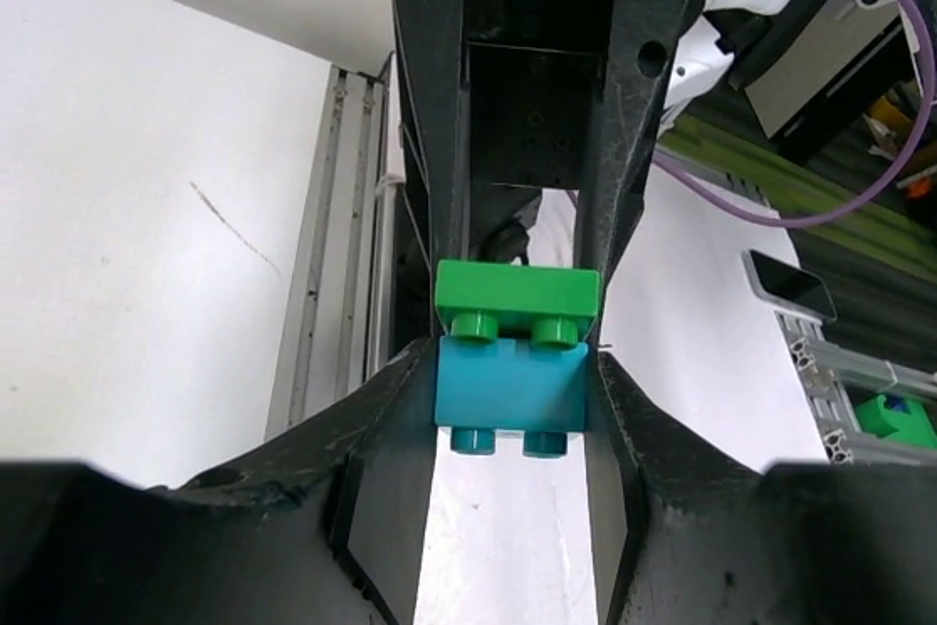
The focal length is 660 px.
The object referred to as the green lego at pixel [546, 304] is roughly 3.2cm long.
